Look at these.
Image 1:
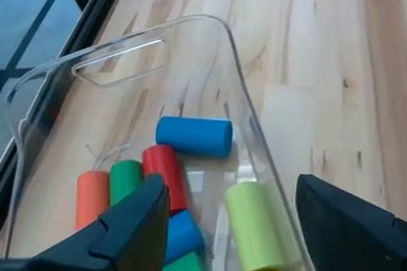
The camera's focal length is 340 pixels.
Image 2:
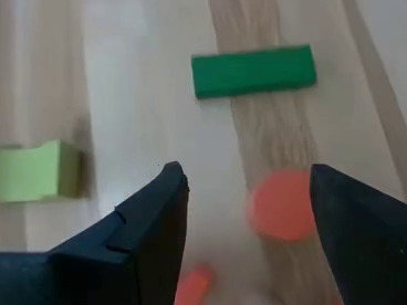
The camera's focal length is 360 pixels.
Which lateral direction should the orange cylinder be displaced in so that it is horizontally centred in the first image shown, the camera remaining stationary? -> Right
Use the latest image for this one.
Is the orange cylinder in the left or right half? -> Right
